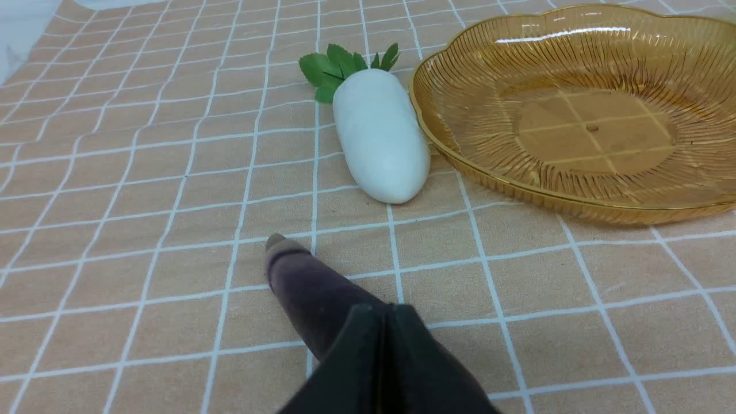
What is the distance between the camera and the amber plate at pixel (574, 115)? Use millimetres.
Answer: approximately 368 mm
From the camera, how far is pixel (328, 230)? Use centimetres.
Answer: approximately 31.4 cm
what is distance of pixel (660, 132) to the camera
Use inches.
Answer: approximately 13.6 in
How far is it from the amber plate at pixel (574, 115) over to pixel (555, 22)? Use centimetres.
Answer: approximately 9.2 cm
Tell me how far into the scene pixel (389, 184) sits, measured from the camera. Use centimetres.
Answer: approximately 30.4 cm
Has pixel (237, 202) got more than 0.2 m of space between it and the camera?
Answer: yes
